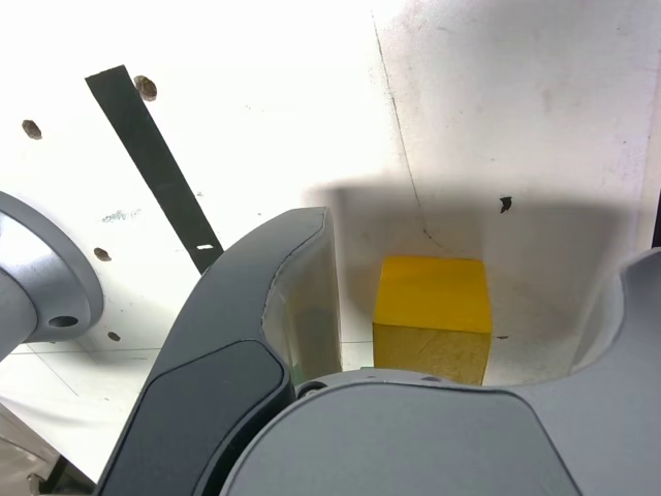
What's the z-distance of the thin black strip seen at x=156, y=165 from the camera? A rough figure will do. Don't use digits.
Seventeen centimetres

What's the z-distance of the yellow cube seen at x=432, y=315 from the camera? A rough figure will do. Don't use digits.
Fourteen centimetres

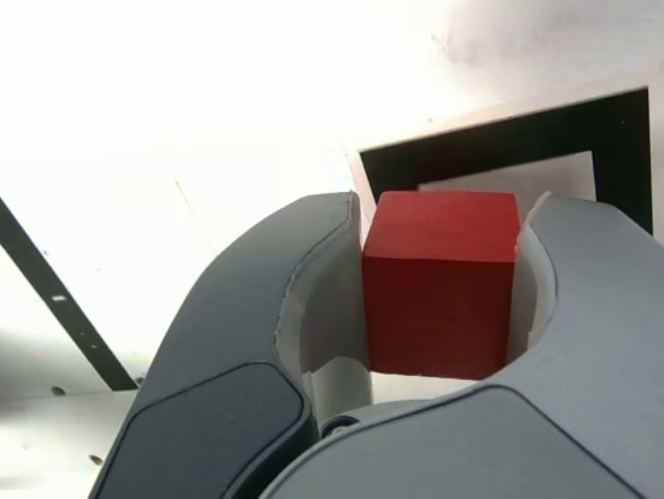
What's the z-distance of the spot at pixel x=221, y=97 from the camera? A rough figure will do. Don't use digits.
Nineteen centimetres

What's the z-distance of the spot at pixel x=90, y=272 from the camera? A rough figure will do. Don't use digits.
Twenty-six centimetres

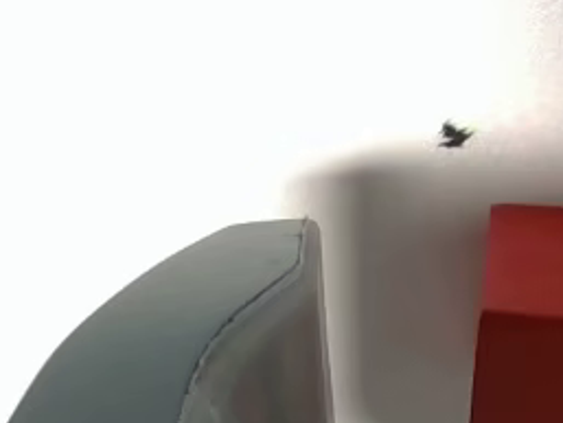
What's the z-distance of the spot at pixel x=174, y=213 from the camera? A rough figure will do. Don't use digits.
Eighteen centimetres

What's the z-distance of the spot at pixel x=228, y=161 from the camera? A rough figure will do. Don't use digits.
Seventeen centimetres

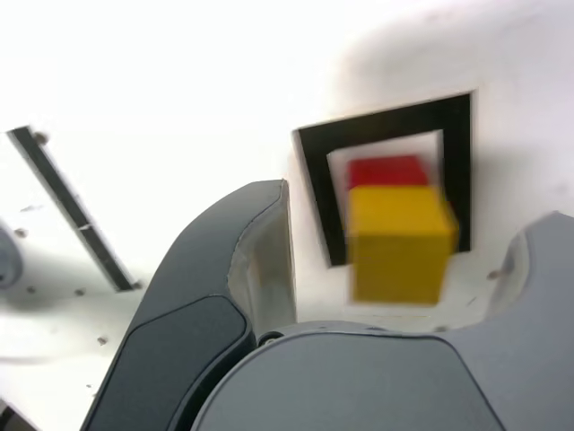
What's the z-distance of the red cube seen at x=387, y=171 from the camera? A rough figure will do. Don't use digits.
Nineteen centimetres

What's the z-distance of the black strip seen at x=72, y=209 from the camera? A rough figure will do. Don't use digits.
Twenty-six centimetres

